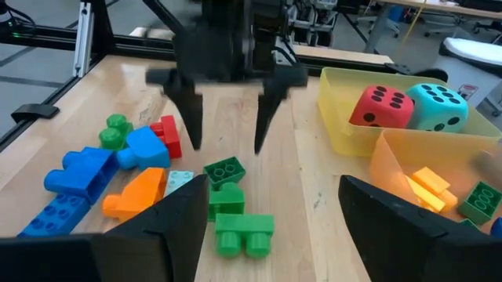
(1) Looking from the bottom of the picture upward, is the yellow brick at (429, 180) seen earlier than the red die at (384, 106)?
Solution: yes
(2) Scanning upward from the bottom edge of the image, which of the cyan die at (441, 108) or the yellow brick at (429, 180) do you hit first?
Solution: the yellow brick
